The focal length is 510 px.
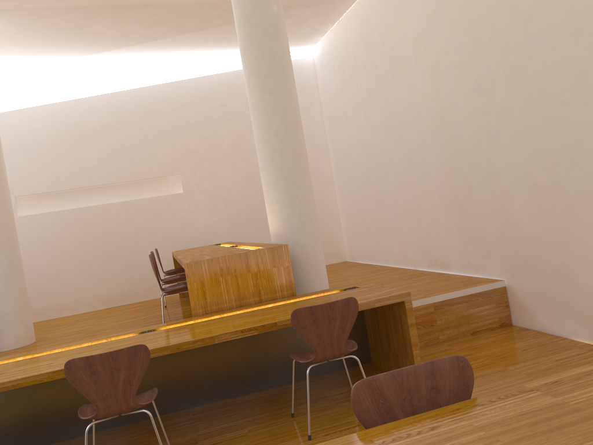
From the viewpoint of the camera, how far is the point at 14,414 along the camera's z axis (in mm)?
3227

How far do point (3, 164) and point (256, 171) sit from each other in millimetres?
3325

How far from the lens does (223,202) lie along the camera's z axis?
7317 millimetres

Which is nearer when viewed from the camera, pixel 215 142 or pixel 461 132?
pixel 461 132

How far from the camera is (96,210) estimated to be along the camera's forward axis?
6867 millimetres

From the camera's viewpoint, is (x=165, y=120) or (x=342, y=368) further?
(x=165, y=120)

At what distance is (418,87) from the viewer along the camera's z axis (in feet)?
16.5

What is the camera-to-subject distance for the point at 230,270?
12.0 ft

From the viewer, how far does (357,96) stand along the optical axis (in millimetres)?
6464

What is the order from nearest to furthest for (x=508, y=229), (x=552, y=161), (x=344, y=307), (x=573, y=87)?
(x=344, y=307), (x=573, y=87), (x=552, y=161), (x=508, y=229)

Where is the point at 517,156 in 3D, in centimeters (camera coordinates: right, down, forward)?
(166, -50, 387)

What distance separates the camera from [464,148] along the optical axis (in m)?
4.48

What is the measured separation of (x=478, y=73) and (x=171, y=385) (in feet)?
10.9

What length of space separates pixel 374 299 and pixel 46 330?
426 centimetres

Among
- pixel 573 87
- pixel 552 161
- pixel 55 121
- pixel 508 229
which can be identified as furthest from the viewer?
pixel 55 121

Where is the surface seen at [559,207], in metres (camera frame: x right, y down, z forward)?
(1.82, -0.10, 3.55)

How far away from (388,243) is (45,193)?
4.56 meters

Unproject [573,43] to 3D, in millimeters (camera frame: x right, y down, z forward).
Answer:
(1735, -1121, 3223)

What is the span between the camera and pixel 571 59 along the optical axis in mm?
3255

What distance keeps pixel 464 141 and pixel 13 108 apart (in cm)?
571

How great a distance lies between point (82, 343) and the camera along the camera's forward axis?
3.27m

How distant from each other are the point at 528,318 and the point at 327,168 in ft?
13.9

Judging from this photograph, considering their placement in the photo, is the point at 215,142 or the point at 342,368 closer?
the point at 342,368
